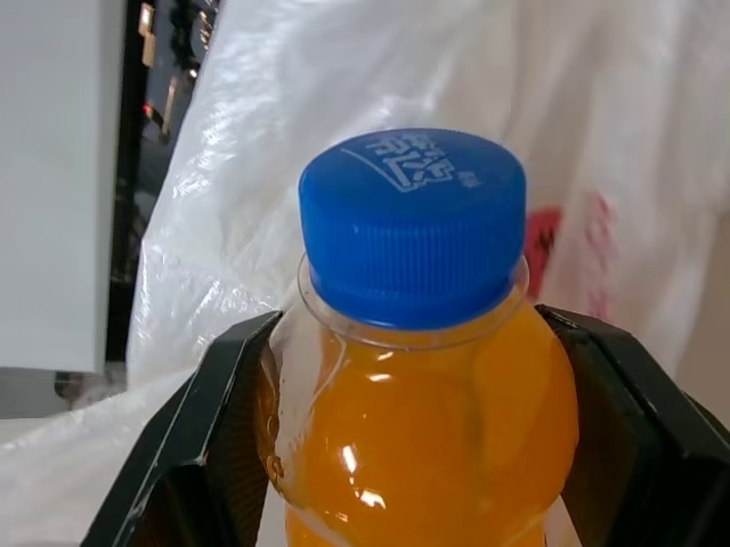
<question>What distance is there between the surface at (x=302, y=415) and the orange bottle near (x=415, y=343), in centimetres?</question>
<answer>2.3 centimetres</answer>
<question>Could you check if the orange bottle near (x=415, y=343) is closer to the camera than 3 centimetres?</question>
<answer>no</answer>
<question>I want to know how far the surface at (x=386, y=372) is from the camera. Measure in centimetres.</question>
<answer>6.4 centimetres</answer>
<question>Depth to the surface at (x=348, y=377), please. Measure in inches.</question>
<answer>2.6 inches</answer>
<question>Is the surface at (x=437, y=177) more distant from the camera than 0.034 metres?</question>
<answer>yes</answer>
